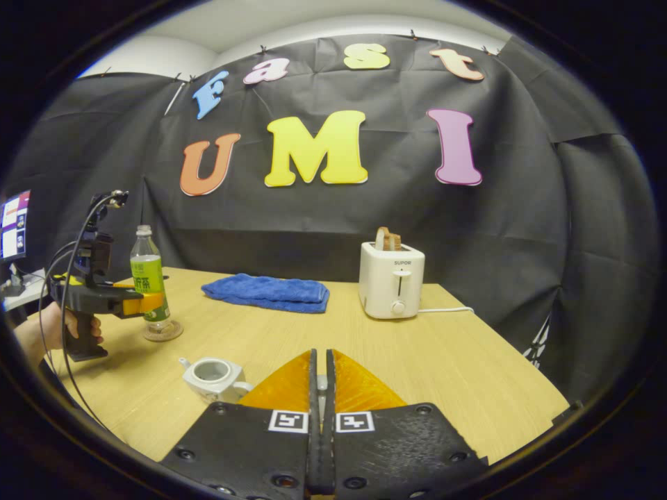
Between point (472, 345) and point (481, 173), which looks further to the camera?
point (481, 173)

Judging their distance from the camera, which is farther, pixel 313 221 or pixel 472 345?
pixel 313 221

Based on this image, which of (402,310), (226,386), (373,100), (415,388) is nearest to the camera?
(226,386)

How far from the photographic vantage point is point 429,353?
31.4 cm

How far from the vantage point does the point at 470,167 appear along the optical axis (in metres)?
0.535

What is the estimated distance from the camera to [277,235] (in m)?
0.734

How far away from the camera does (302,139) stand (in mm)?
682

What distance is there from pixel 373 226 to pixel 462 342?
456 millimetres

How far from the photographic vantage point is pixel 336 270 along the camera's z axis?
0.726 metres

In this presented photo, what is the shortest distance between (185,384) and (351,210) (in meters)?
0.655

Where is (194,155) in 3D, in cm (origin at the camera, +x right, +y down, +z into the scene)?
(-62.9, -49.5, 77.2)

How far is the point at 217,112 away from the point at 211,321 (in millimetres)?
1018

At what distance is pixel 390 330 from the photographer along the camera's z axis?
41.7 cm

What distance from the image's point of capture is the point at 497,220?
21.71 inches

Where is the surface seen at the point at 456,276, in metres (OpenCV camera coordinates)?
(0.407, 0.097, 0.646)

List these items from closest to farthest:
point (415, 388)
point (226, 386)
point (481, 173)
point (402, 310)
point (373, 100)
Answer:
point (226, 386), point (415, 388), point (402, 310), point (481, 173), point (373, 100)

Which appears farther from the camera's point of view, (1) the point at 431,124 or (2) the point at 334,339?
(1) the point at 431,124

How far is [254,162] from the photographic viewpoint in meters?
0.728

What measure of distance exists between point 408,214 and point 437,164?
0.203 meters

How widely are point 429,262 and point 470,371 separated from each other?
46.8 cm

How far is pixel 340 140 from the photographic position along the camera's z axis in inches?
25.77

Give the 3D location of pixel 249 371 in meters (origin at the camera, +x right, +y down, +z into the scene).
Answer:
(-0.126, 0.207, 0.268)

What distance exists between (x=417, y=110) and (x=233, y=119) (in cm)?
74.2
